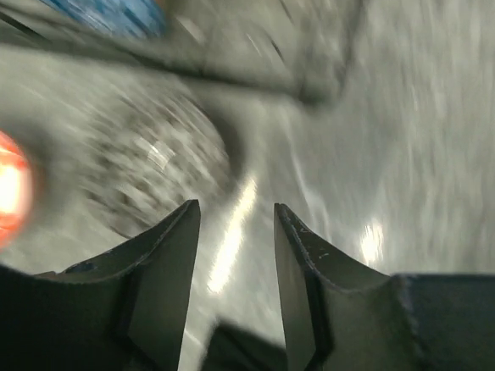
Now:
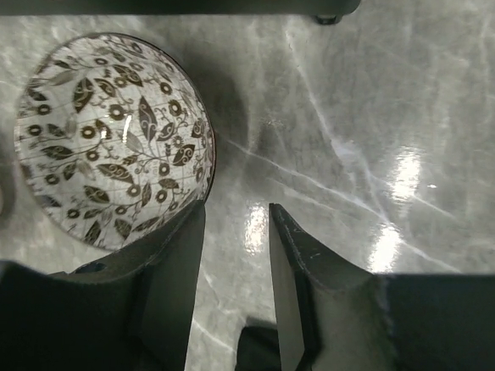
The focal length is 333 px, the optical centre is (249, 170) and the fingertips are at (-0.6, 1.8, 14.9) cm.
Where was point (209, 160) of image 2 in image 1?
[214, 189]
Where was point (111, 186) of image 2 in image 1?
[134, 193]
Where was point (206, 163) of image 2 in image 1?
[214, 188]
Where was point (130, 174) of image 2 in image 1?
[151, 187]
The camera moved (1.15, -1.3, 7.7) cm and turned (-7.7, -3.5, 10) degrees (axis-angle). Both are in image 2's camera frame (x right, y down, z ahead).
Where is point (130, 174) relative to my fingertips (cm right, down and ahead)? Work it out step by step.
In image 1: (151, 187)
Lens distortion: small
With the camera's turn undone = (151, 187) rotated by (7.7, 3.5, -10) degrees = (173, 157)
Parallax in x = 173 - 130 = 43 px
Pixels from centre = 173 - 249 = -76 px
Depth = (focal length × move right - pixels from centre × move ahead) / parallax = (333 × 1.15 - (-76) × 7.7) / 43 = (382.95 - (-585.2)) / 43 = 968.15 / 43 = 22.5 cm
Right of the camera = (x - centre x) × depth / focal length = (130 - 249) × 22.5 / 333 = -8.0 cm
Down from the camera = (y - centre y) × depth / focal length = (174 - 170) × 22.5 / 333 = 0.3 cm
Offset = (right, down, depth) - fingertips = (-8.0, 0.3, 22.5) - (-0.6, 1.8, 14.9) = (-7.4, -1.5, 7.6) cm
Is that point where the fingertips would close? no
